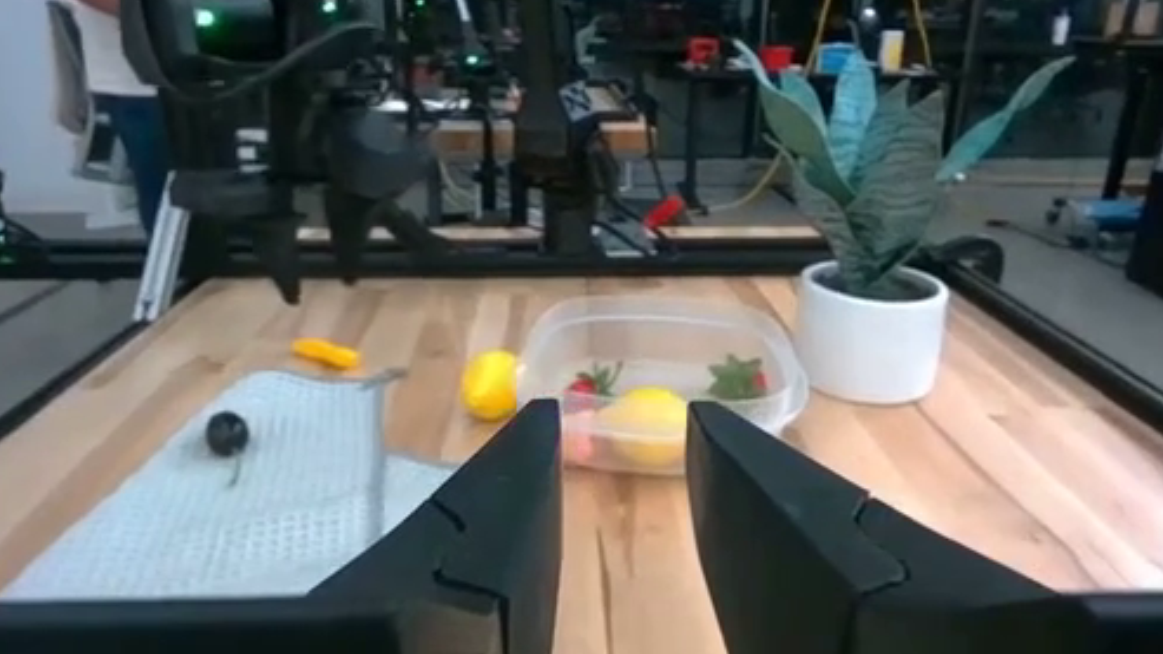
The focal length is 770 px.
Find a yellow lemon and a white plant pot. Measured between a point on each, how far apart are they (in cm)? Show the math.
Yellow lemon: at (487, 390), depth: about 47.1 cm
White plant pot: at (869, 341), depth: about 49.8 cm
Gap across the image: about 24.7 cm
Depth gap = 49.8 - 47.1 = 2.7 cm
Distance = sqrt(gap across the image^2 + depth gap^2) = sqrt(24.7^2 + 2.7^2) = 24.8 cm
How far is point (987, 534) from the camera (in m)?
0.38
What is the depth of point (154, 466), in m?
0.42
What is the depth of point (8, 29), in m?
3.42
